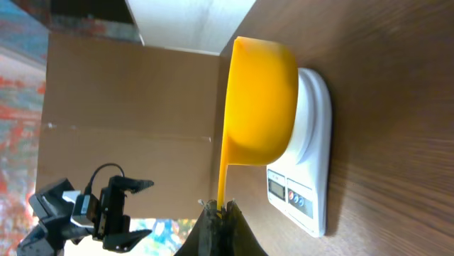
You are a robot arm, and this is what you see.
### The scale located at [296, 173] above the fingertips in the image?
yes

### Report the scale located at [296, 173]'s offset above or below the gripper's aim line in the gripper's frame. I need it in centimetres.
down: 11.8 cm

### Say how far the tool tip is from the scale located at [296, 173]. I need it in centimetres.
about 24.5 cm

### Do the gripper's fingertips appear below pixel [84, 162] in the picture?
yes

